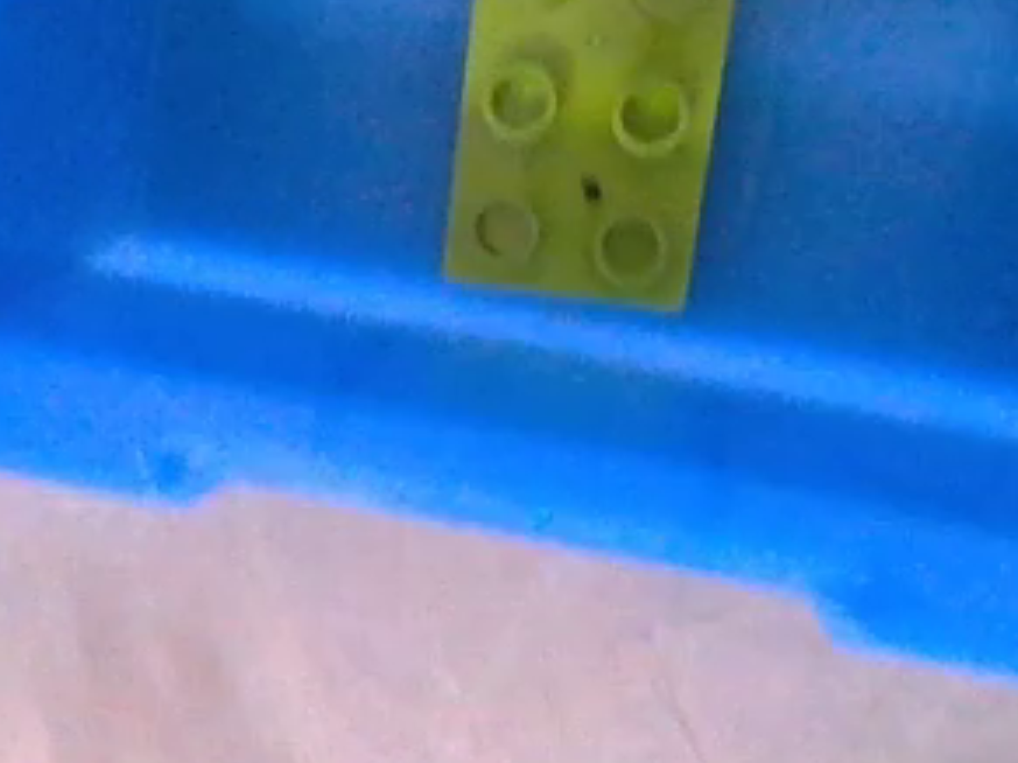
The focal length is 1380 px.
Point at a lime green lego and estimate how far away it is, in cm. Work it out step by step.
Pixel: (606, 26)
Opposite edges: (474, 14), (724, 44)
Span in pixels = sqrt((724 - 474)^2 + (44 - 14)^2) = 252 px
True span: about 3.1 cm
Depth = focal length * true span / span in pixels = 1380 * 3.1 / 252 = 17.0 cm
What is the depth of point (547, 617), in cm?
20.1
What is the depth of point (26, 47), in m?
0.156
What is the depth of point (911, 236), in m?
0.176
